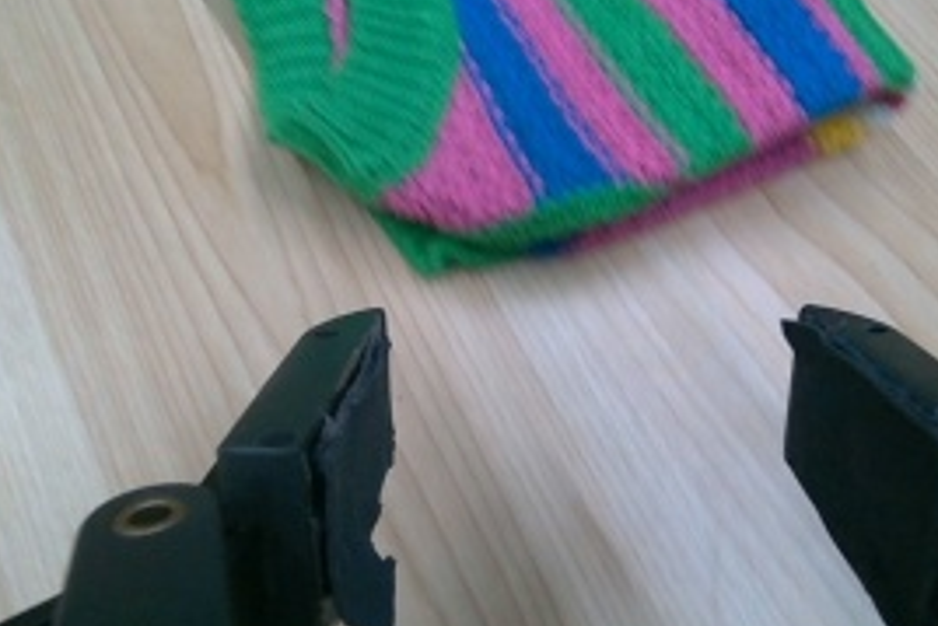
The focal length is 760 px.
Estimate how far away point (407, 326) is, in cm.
14.9
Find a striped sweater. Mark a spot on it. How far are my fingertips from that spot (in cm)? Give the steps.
Where the fingertips would meet: pixel (587, 351), depth ≈ 11.2 cm
Striped sweater: pixel (558, 57), depth ≈ 16.1 cm
Ahead = object depth - fingertip depth = 16.1 - 11.2 = 4.9 cm
Right of the fingertips ≈ -0.2 cm
Down from the fingertips ≈ -5.9 cm
Total distance = √(ahead² + right² + down²) = √(4.9² + (-0.2)² + (-5.9)²) = 7.7 cm
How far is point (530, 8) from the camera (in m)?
0.167
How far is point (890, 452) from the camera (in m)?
0.078
